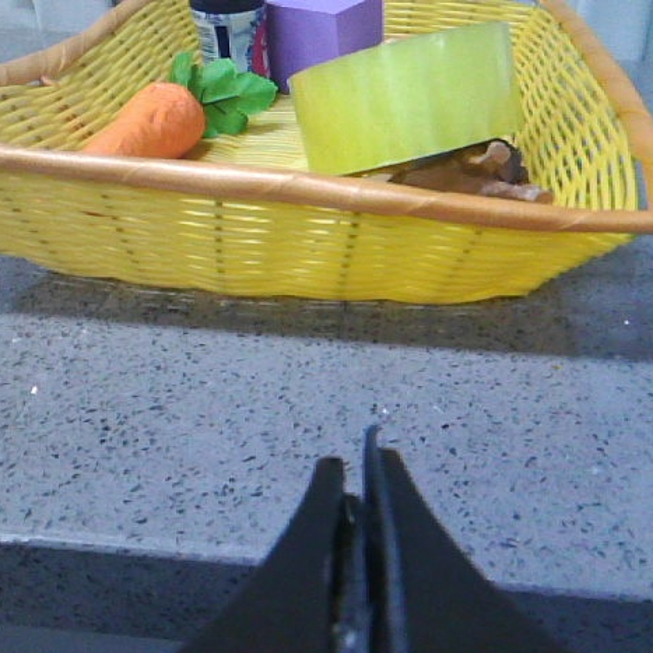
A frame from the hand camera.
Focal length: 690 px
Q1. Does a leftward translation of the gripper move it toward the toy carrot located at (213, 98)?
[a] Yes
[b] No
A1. a

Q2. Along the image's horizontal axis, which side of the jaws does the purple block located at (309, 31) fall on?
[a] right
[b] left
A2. b

